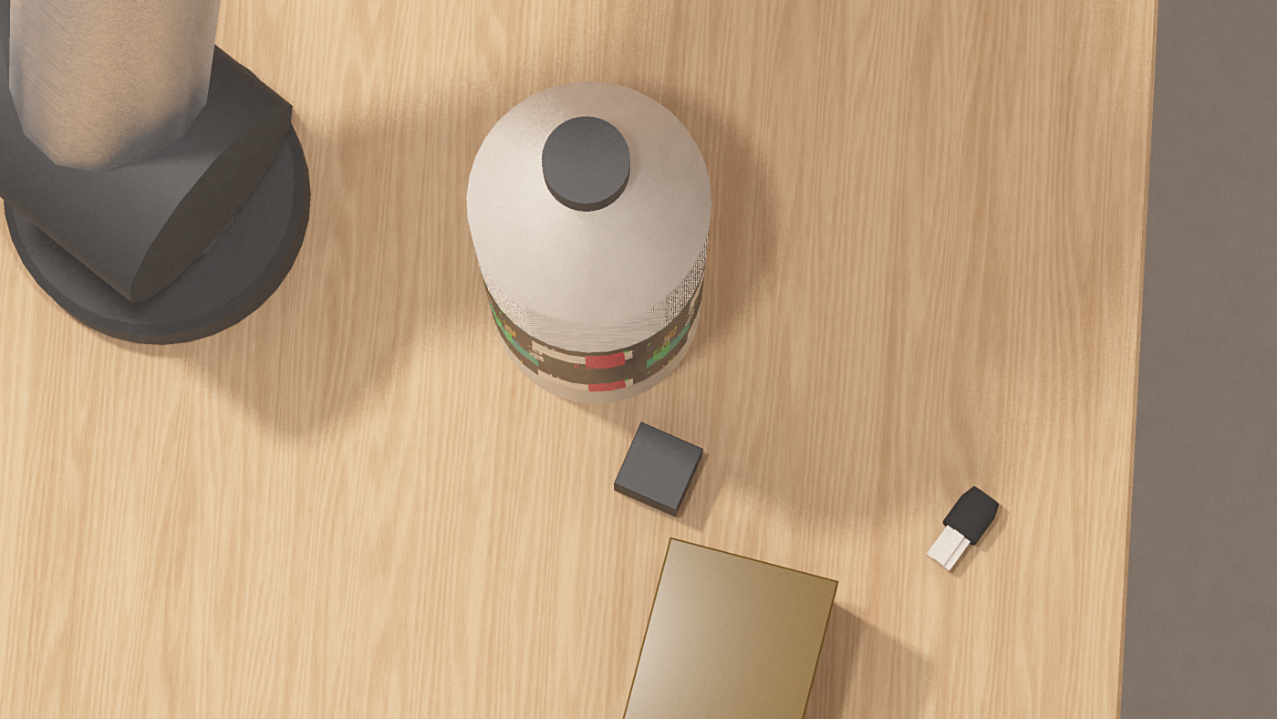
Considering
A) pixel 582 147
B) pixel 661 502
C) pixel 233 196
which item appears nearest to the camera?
pixel 582 147

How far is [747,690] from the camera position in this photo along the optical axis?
1.451 metres

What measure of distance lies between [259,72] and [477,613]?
0.248m

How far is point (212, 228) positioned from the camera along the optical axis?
1432mm

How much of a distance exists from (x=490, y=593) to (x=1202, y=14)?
34.84 inches

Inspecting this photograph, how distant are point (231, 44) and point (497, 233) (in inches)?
11.98

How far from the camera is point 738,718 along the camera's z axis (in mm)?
1449

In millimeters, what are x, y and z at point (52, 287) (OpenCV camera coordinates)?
(-241, -30, 1534)

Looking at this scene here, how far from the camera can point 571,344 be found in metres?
1.391

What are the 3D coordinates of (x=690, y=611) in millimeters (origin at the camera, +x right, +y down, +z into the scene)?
(20, 99, 1455)

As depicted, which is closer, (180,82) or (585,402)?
(180,82)

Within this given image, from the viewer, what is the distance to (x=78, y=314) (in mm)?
1534

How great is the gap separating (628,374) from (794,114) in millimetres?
160

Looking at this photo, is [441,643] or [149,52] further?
[441,643]

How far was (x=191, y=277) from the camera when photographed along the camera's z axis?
153.3 centimetres

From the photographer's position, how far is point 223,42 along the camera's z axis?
1583mm

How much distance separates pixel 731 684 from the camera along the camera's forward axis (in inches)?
57.12
